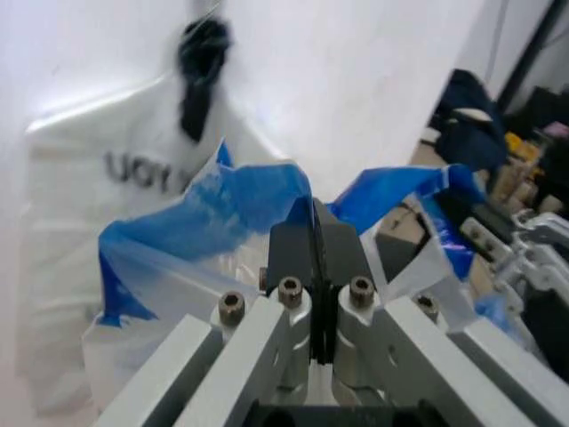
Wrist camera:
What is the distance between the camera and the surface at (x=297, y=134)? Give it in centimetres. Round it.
The camera is 49 cm from the surface at (x=297, y=134).
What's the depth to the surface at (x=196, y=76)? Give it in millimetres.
353 mm from the camera.
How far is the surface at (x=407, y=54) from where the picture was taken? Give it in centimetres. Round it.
Somewhere near 55 cm.
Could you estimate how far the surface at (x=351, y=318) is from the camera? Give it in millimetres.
Around 90 mm.
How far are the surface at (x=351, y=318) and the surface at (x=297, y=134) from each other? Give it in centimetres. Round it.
Roughly 42 cm in a straight line.
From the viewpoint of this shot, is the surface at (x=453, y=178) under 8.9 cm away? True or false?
false
